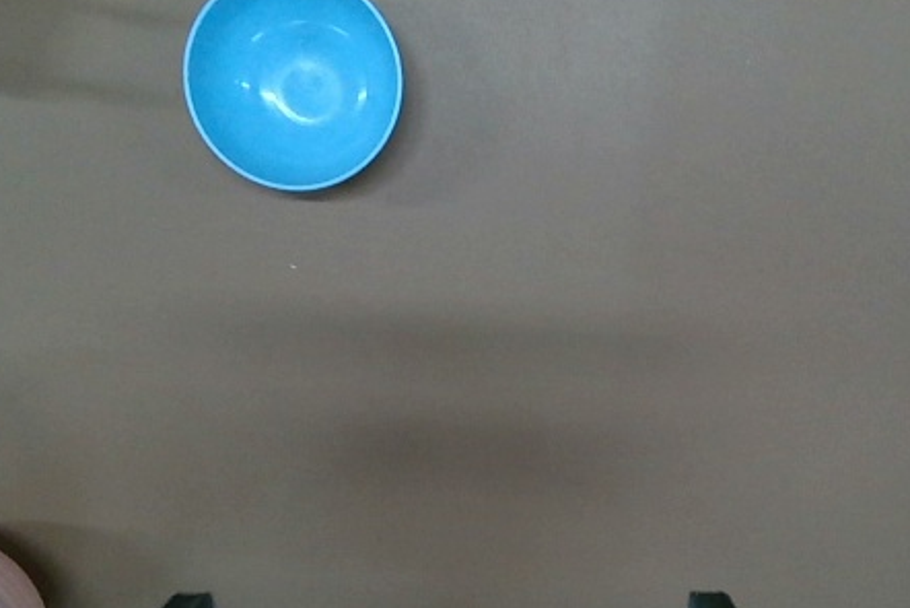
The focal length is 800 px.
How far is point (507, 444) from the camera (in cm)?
59.4
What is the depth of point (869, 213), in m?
0.565
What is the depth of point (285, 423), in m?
0.588
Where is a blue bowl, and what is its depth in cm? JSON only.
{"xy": [289, 60], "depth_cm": 52.6}
